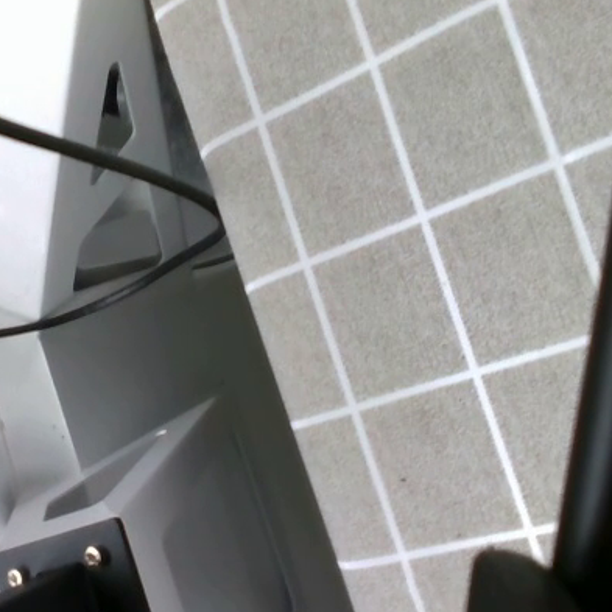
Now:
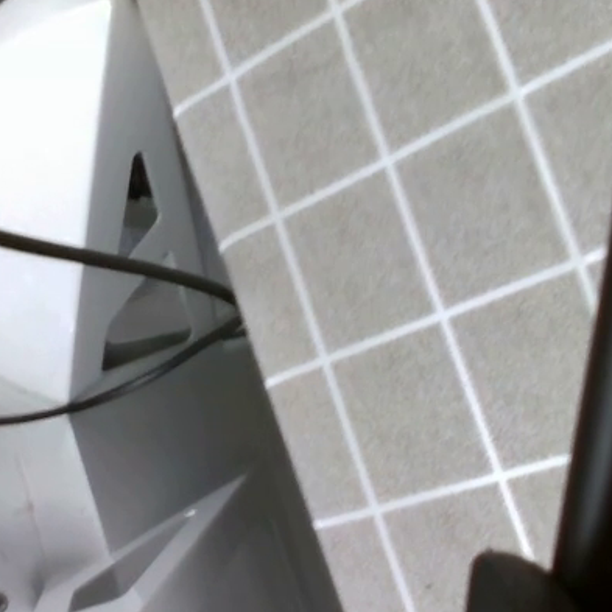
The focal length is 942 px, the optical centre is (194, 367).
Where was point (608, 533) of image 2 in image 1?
on the gripper
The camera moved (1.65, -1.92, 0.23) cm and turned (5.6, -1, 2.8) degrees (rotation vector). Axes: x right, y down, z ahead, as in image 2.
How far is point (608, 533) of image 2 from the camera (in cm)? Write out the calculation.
Same point in image 1: it moves with the camera, so can't triangulate
Estimated depth ≈ 10.4 cm
